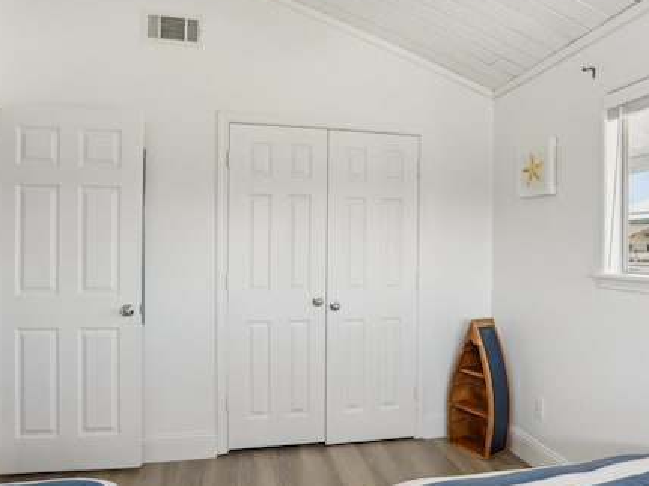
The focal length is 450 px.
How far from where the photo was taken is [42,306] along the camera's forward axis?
2585 mm

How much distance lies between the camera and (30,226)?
2589 mm

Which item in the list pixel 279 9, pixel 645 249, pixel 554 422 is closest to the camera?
pixel 645 249

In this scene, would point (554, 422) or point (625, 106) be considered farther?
point (554, 422)

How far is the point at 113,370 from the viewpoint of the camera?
103 inches

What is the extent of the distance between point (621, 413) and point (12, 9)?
3.83m

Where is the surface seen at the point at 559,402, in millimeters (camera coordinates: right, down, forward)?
(1316, 893, 2410)

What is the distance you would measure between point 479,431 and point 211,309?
198 centimetres

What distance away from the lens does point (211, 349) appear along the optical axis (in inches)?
110

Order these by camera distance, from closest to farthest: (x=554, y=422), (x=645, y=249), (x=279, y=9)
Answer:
(x=645, y=249) → (x=554, y=422) → (x=279, y=9)

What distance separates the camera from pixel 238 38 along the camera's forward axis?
113 inches

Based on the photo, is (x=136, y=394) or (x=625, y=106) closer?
(x=625, y=106)

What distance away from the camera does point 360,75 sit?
9.84 feet

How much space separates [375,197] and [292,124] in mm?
721

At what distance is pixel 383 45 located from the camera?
300cm

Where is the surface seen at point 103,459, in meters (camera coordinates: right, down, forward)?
(-1.25, 1.23, 2.60)

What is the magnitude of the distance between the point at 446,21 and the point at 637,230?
1.55m

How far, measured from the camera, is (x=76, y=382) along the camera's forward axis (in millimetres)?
2592

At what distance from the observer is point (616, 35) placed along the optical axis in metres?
2.08

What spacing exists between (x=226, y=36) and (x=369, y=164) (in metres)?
1.20

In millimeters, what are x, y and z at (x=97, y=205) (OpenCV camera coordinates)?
(-1278, -210, 2621)

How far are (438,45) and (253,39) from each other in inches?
46.4

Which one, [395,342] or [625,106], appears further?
[395,342]
